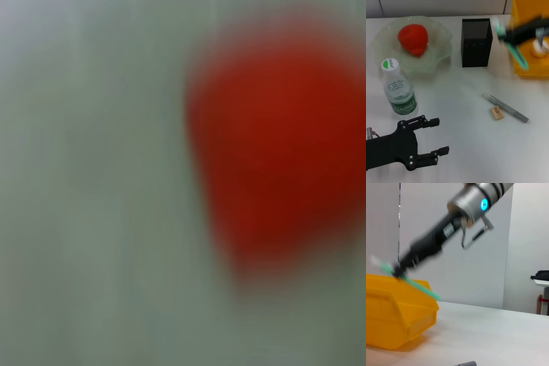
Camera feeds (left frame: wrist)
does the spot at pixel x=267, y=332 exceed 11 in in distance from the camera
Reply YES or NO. YES
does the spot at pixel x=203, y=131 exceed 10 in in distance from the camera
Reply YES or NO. YES
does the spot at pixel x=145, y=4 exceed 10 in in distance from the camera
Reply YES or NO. YES
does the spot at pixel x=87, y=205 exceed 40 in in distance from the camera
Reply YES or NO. NO
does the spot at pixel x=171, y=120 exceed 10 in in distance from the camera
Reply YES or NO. YES
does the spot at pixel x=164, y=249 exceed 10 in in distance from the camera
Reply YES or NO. YES
